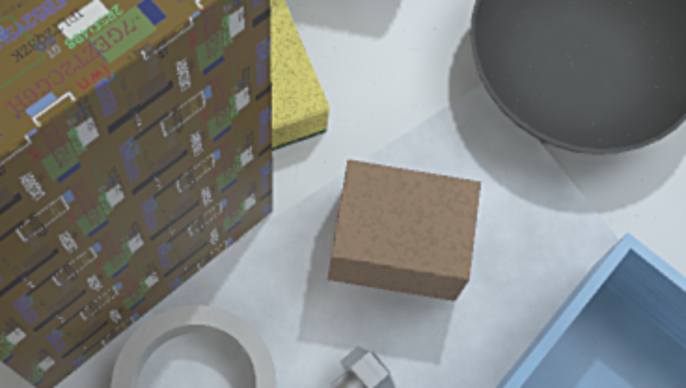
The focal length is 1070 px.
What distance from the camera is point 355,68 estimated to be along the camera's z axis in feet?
2.49

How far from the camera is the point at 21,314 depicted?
1.741 ft

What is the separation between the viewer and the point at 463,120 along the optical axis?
75.0cm

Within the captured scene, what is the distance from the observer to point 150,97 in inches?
17.42

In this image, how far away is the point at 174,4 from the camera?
415mm

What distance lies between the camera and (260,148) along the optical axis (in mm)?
595

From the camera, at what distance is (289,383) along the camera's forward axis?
2.237 feet

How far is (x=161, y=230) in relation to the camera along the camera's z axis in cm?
58.4

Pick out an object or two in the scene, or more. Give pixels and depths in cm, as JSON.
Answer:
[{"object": "box", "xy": [68, 138], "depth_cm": 41.8}, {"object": "bowl", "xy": [589, 43], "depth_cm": 77.1}]
